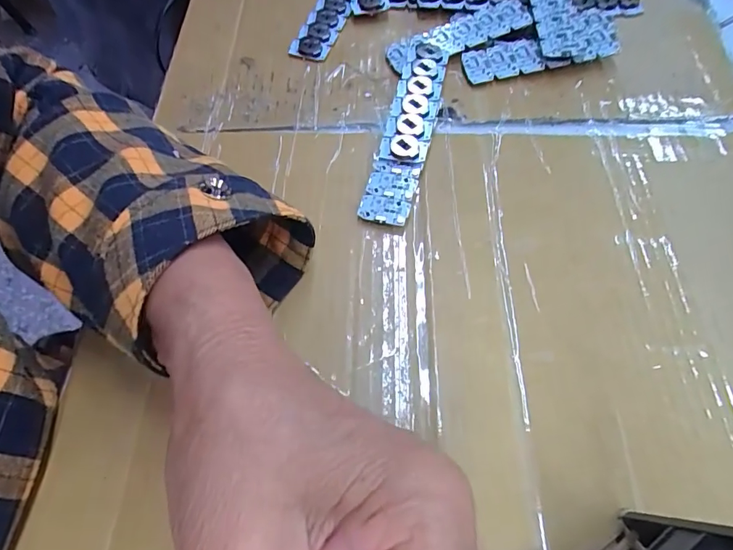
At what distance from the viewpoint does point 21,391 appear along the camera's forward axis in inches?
7.82

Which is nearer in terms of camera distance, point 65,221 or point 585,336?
point 65,221

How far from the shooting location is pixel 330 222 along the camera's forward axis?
10.75 inches

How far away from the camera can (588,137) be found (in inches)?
11.54

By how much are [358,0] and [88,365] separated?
0.321 meters

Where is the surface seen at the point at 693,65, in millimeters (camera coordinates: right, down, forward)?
(233, -149, 322)

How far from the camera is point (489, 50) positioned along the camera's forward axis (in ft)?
1.066

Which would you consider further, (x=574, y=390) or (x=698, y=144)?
(x=698, y=144)

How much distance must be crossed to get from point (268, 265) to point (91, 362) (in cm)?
10.4

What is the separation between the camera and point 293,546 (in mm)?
109

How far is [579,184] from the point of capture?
27.9cm

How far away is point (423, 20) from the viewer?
34.8cm

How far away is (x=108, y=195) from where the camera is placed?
191 mm

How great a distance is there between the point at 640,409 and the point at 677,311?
5.9 cm

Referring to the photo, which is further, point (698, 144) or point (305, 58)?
point (305, 58)

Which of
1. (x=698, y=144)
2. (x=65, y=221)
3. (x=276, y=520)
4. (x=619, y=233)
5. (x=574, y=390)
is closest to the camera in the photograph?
(x=276, y=520)

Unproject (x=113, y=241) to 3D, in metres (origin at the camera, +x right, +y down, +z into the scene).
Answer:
(-0.100, -0.013, 0.178)

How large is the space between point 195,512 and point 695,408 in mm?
222

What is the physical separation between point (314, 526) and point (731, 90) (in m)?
0.378

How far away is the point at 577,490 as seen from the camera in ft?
0.645

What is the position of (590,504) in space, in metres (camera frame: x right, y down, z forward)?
(0.096, 0.098, 0.193)

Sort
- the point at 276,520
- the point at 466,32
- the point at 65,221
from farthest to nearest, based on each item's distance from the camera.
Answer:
1. the point at 466,32
2. the point at 65,221
3. the point at 276,520

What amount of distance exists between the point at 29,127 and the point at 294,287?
0.497 feet
